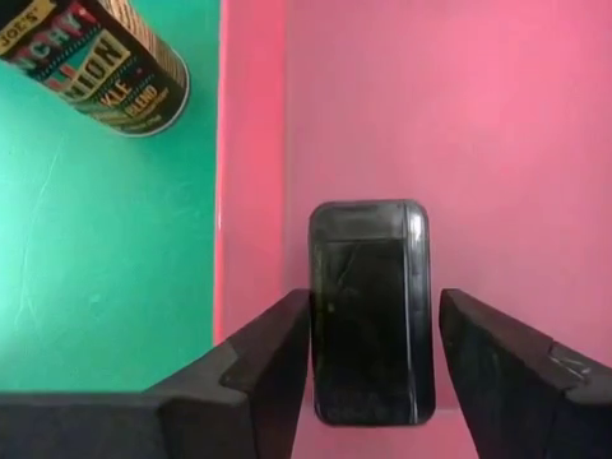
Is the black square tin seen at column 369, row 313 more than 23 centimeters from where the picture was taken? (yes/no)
No
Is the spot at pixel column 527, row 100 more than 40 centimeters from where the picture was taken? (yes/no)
No
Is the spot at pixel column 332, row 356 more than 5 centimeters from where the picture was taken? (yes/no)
Yes
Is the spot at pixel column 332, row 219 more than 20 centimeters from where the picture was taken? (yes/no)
No
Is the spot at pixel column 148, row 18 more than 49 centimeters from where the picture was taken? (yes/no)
No
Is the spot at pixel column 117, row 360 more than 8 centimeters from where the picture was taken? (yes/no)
Yes
